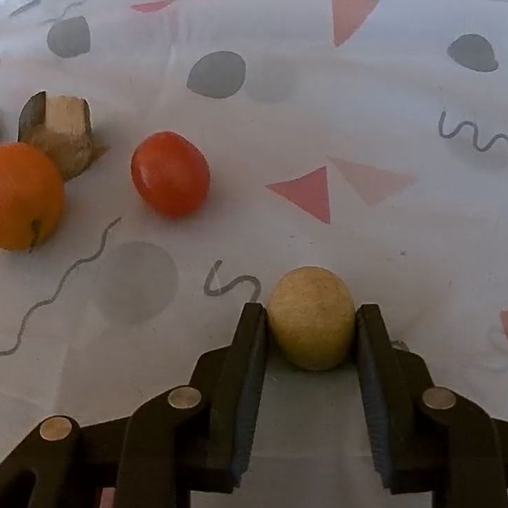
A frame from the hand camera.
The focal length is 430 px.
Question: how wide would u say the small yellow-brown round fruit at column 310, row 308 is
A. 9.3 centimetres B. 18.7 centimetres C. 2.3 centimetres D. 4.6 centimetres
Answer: C

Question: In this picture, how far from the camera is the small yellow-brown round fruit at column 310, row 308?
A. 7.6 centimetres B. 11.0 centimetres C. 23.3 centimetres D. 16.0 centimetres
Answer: B

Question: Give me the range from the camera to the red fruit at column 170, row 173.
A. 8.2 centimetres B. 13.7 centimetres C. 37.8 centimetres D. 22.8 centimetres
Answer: B

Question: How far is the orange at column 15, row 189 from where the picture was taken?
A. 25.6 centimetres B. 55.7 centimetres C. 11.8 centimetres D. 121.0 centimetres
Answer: C

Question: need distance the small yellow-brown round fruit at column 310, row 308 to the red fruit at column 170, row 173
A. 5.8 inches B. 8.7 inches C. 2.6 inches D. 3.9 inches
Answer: C

